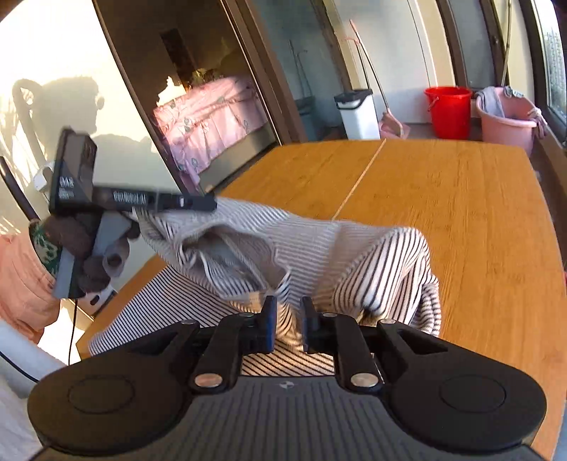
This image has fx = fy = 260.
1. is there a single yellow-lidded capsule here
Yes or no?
No
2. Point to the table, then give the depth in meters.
478,213, 0.240 metres
